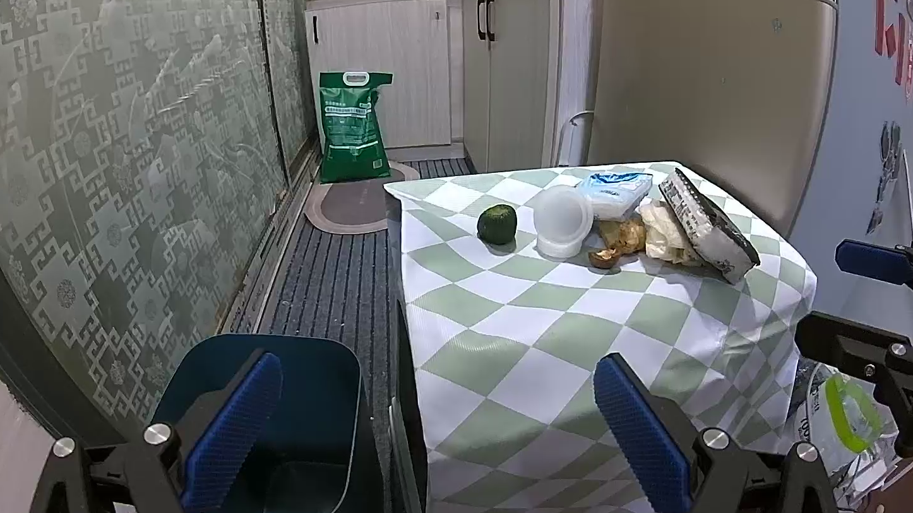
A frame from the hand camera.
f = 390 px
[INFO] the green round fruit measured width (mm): 26
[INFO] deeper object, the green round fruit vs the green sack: green sack
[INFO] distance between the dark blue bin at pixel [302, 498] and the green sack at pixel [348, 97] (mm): 1271
